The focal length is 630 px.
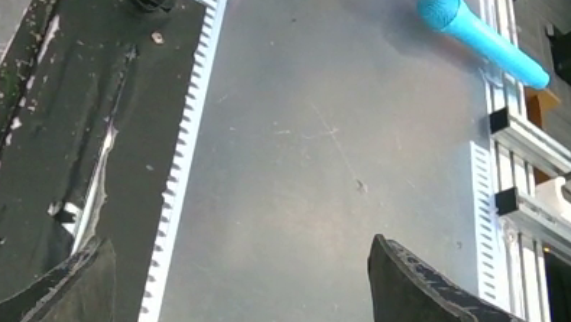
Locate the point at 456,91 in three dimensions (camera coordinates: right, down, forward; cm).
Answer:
(20.1, -8.2, 75.6)

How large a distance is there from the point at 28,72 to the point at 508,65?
0.615 meters

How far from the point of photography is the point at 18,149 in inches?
15.10

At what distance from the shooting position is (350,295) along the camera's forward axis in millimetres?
517

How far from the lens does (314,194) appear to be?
535 mm

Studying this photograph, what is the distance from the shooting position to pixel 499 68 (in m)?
0.848

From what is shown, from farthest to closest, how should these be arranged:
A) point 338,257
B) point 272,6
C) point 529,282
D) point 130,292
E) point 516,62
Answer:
1. point 516,62
2. point 529,282
3. point 272,6
4. point 338,257
5. point 130,292

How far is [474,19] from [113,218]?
522 millimetres

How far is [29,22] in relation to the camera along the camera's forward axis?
1.396 feet

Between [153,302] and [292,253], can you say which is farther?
[292,253]

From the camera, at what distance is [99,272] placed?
0.412 ft

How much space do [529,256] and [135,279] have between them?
19.51 inches

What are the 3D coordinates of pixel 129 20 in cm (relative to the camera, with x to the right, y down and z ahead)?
(-12.1, -10.8, 47.8)

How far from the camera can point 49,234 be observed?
37.5 centimetres

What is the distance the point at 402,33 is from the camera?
0.726 m

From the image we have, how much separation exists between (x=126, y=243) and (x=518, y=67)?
60.7 cm

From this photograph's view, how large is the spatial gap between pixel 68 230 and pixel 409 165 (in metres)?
0.367

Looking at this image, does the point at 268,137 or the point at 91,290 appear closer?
the point at 91,290

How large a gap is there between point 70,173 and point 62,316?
12.46 inches

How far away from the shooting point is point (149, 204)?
42.7 cm

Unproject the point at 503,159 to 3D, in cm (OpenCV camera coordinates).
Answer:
(26.0, -0.1, 76.5)

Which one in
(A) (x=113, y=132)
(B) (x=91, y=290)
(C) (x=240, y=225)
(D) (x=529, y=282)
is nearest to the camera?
(B) (x=91, y=290)

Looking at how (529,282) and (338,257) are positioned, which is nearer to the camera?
(338,257)
